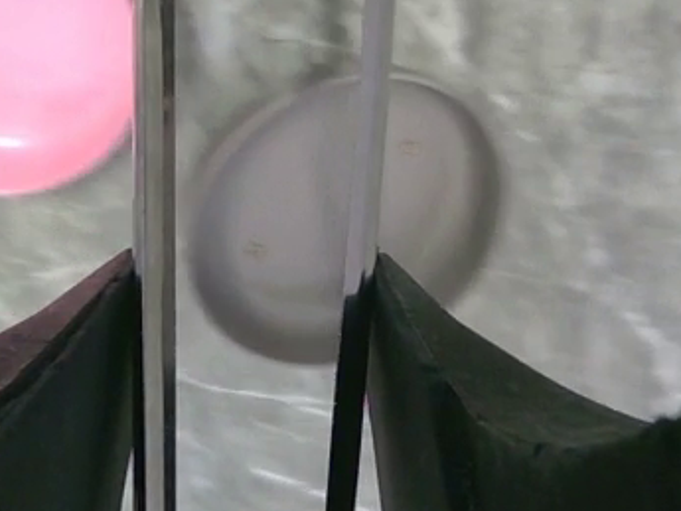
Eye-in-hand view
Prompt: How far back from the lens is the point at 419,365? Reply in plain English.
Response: Relative to the camera, the point at 419,365 sits at a depth of 0.092 m.

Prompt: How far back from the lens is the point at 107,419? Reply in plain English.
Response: Relative to the camera, the point at 107,419 sits at a depth of 0.114 m.

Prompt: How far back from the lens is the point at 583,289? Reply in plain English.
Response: Relative to the camera, the point at 583,289 sits at a depth of 0.314 m.

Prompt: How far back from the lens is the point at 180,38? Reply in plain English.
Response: Relative to the camera, the point at 180,38 sits at a depth of 0.249 m.

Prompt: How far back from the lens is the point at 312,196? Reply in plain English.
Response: Relative to the camera, the point at 312,196 sits at a depth of 0.276 m.

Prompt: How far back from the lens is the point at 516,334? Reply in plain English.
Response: Relative to the camera, the point at 516,334 sits at a depth of 0.325 m.

